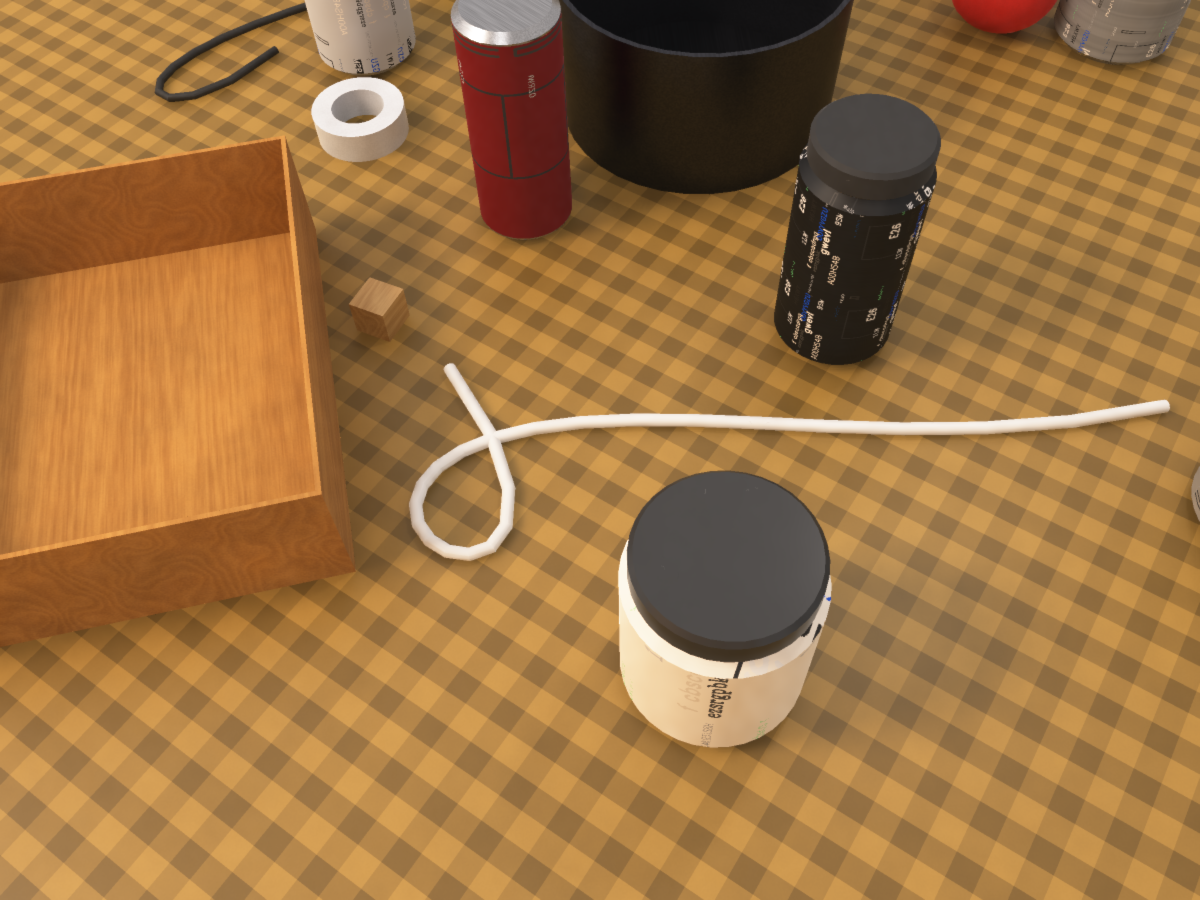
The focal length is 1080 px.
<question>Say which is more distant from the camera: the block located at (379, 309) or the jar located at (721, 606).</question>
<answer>the block</answer>
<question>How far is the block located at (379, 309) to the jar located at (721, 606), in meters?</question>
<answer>around 0.273 meters</answer>
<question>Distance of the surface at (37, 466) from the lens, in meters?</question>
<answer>around 0.530 meters</answer>
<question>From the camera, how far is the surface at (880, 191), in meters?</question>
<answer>around 0.458 meters</answer>
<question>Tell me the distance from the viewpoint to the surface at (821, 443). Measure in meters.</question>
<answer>around 0.531 meters</answer>
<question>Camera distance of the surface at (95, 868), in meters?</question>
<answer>around 0.425 meters</answer>
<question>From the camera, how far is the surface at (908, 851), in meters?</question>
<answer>around 0.422 meters</answer>
